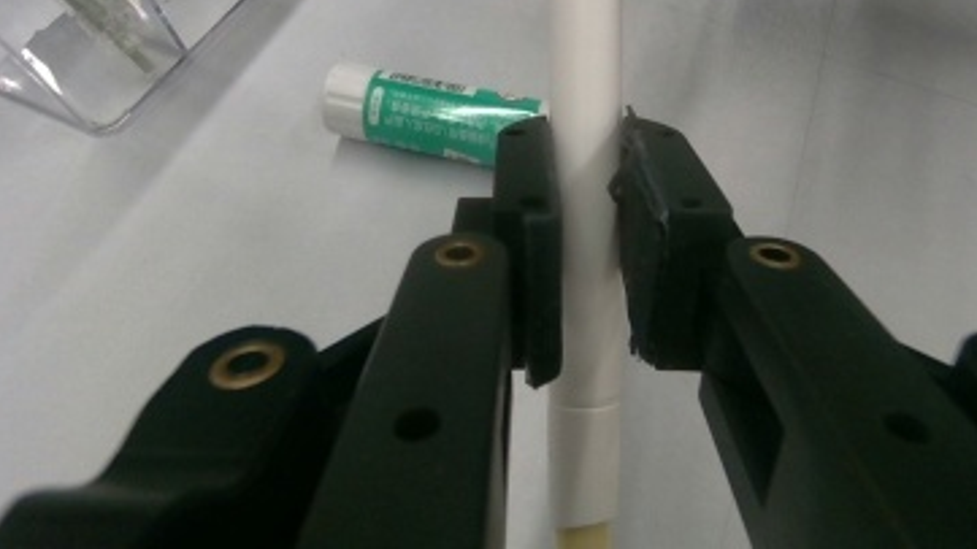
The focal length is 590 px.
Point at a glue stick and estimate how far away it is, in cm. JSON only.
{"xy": [391, 109], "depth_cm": 18.9}
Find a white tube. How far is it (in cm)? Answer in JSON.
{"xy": [588, 339], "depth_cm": 9.4}
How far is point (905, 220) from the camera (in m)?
0.21
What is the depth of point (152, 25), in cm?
20.5
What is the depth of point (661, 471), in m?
0.16
